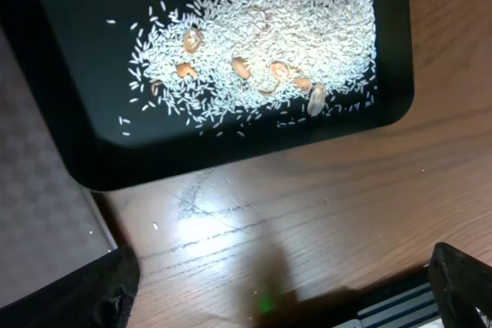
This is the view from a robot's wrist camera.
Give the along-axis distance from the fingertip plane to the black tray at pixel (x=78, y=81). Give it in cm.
16.4cm in the pointing direction.
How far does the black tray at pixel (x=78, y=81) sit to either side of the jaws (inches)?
Looks like 6.2in left.
